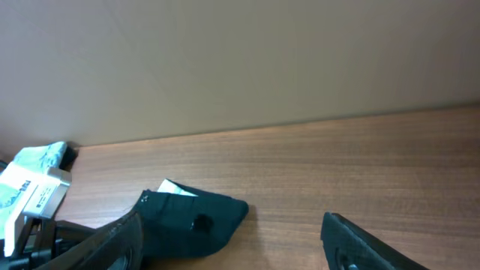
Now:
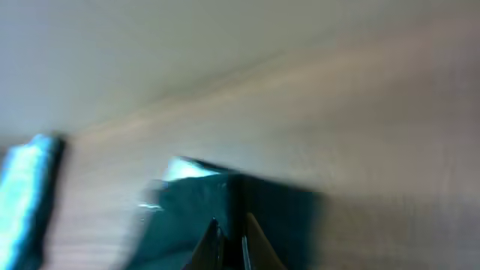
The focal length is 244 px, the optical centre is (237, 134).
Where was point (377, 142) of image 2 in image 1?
[278, 172]
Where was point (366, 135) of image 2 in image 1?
[275, 168]
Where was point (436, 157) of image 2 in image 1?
[297, 179]
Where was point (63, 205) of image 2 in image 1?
[71, 194]
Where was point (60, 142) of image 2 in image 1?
[70, 149]
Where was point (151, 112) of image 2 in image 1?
[157, 140]
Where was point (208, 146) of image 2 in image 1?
[196, 165]
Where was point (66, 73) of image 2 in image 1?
[117, 107]
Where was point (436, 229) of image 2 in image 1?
[291, 205]
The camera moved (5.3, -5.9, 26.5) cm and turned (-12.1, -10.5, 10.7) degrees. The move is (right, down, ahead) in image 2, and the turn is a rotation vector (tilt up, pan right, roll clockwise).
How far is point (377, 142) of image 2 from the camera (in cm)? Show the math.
Match in image 1: (278, 172)
Lens distortion: small
With the camera's turn undone = (278, 172) rotated by (12.1, 10.5, -10.7) degrees = (327, 108)
Shift in x = 327 − 377 = -50 px
Pixels from centre = 327 − 237 = 90 px
Depth = (focal length × move right − pixels from centre × move ahead) / shift = (244 × 5.3 − 90 × 26.5) / (-50) = (1293.2 − 2385) / (-50) = -1091.8 / (-50) = 21.8 cm
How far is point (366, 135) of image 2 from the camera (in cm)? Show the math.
Match in image 1: (275, 168)
Lens distortion: small
With the camera's turn undone = (275, 168) rotated by (12.1, 10.5, -10.7) degrees = (323, 104)
Shift in x = 323 − 366 = -43 px
Pixels from centre = 323 − 237 = 86 px
Depth = (focal length × move right − pixels from centre × move ahead) / shift = (244 × 5.3 − 86 × 26.5) / (-43) = (1293.2 − 2279) / (-43) = -985.8 / (-43) = 22.9 cm
